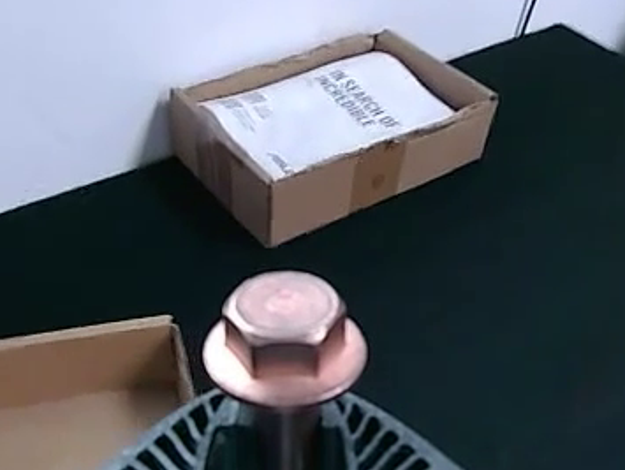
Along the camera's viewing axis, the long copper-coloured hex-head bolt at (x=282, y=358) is 10.9 centimeters out.
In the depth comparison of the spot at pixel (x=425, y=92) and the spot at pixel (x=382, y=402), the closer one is the spot at pixel (x=382, y=402).
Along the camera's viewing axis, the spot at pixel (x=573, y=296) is 47.5 centimeters out.
